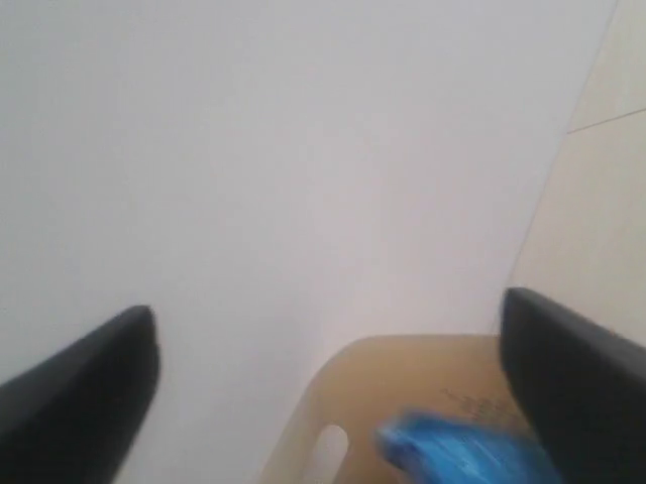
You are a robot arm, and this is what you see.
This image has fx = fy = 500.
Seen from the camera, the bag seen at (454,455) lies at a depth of 23.6 cm.
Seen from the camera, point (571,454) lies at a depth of 9.1 cm.
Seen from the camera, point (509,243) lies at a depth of 53.2 cm.
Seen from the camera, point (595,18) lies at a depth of 70.9 cm.
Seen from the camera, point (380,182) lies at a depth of 44.2 cm.
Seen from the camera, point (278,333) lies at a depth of 36.0 cm.
